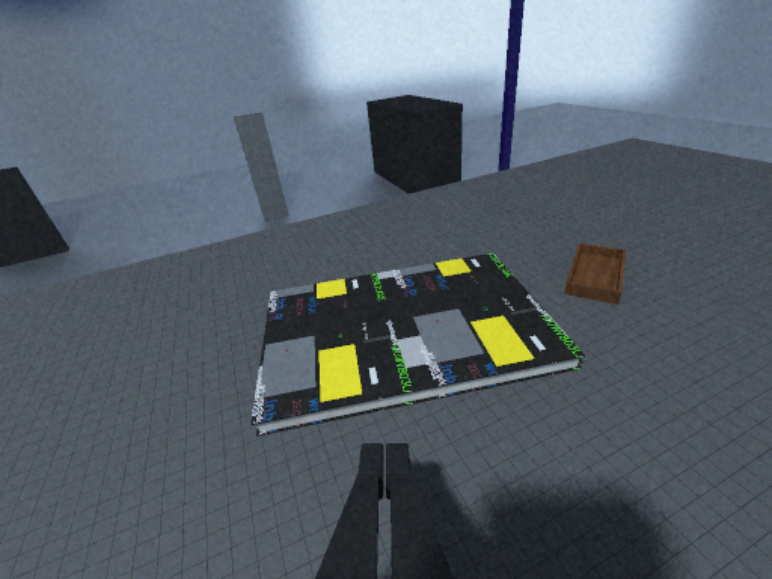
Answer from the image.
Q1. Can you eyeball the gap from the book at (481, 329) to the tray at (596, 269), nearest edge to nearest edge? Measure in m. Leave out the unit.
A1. 0.03

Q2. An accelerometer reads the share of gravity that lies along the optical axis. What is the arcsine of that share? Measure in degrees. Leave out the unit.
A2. 34

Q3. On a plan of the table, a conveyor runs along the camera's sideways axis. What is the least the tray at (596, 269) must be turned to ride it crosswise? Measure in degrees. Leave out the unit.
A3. 33

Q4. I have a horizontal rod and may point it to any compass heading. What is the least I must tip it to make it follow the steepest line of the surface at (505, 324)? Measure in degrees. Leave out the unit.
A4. 0

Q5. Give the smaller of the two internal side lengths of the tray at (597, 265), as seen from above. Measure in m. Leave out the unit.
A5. 0.03

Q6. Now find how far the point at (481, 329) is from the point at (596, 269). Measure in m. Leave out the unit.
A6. 0.13

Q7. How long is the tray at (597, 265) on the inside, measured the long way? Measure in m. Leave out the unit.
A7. 0.06

